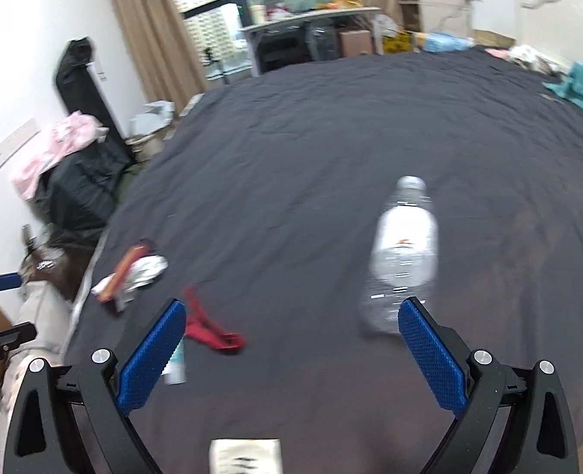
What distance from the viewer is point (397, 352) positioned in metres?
0.210

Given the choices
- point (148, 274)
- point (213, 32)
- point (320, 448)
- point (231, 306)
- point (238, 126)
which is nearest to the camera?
point (320, 448)

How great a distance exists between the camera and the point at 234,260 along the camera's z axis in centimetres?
32.9

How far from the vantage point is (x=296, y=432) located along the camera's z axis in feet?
0.598

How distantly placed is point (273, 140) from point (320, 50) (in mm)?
1559

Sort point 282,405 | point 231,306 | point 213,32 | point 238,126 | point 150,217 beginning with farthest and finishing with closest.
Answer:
1. point 213,32
2. point 238,126
3. point 150,217
4. point 231,306
5. point 282,405

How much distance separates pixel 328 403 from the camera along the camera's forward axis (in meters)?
0.195

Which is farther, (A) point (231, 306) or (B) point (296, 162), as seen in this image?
(B) point (296, 162)

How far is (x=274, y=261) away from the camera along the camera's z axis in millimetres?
315

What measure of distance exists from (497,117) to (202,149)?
73.3 cm

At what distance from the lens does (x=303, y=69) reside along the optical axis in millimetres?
960

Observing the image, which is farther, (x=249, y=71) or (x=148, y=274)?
(x=249, y=71)

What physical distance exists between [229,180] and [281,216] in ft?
0.506

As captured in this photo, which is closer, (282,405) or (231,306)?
(282,405)

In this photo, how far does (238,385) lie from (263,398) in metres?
0.029

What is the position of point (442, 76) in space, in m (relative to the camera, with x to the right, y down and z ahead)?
(0.522, -0.550, 0.689)

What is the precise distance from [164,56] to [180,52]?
0.444 feet

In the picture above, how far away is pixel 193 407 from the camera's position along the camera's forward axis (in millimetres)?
208

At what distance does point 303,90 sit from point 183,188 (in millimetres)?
512

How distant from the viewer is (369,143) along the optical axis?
0.454 metres

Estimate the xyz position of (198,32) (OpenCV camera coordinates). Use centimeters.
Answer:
(-121.4, -263.1, 253.8)

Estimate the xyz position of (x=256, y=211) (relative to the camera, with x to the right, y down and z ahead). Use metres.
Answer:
(-0.051, -0.036, 0.386)

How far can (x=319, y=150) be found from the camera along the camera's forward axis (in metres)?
0.470
